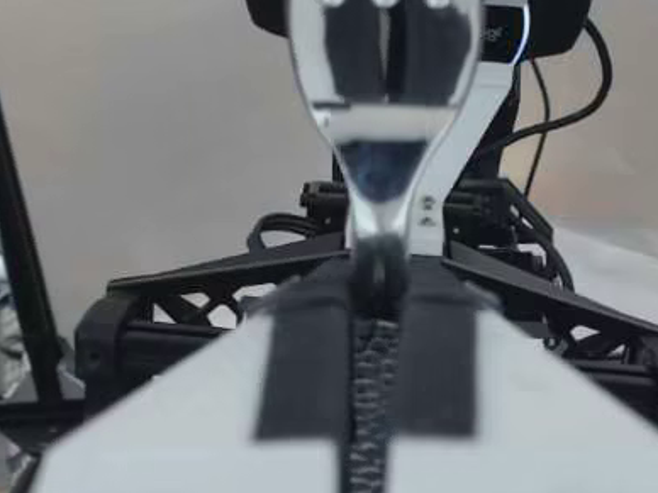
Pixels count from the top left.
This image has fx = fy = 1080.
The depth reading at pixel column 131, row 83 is 0.787 m.
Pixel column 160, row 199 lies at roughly 0.827 m from the camera.
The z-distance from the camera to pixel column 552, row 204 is 0.997 m.
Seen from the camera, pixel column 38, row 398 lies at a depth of 0.829 m.
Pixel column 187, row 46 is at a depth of 0.787 m.
